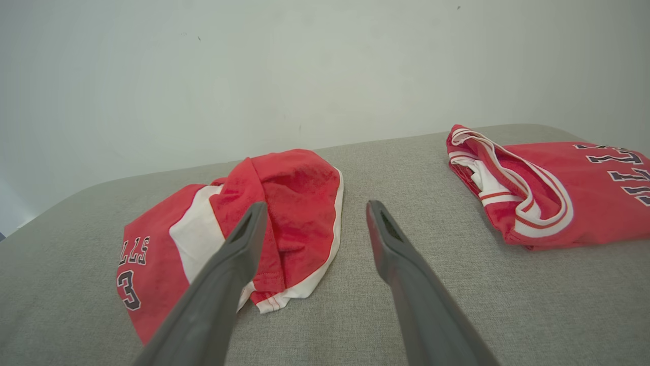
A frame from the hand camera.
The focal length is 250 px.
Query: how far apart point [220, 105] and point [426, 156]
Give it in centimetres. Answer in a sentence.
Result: Point [426, 156] lies at a distance from point [220, 105] of about 53.0 centimeters.
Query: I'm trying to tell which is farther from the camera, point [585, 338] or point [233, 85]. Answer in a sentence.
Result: In this photo, of point [585, 338] and point [233, 85], the more distant one is point [233, 85].
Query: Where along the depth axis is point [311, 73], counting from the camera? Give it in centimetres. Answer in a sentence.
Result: As far as I can tell, point [311, 73] is 58.3 centimeters from the camera.
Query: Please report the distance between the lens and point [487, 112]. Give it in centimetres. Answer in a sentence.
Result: The image puts point [487, 112] at a depth of 59.1 centimeters.
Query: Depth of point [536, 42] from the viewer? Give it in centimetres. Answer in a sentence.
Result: Seen from the camera, point [536, 42] lies at a depth of 50.6 centimeters.
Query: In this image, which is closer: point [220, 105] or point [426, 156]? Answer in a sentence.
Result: Of point [220, 105] and point [426, 156], the camera is closer to point [426, 156].
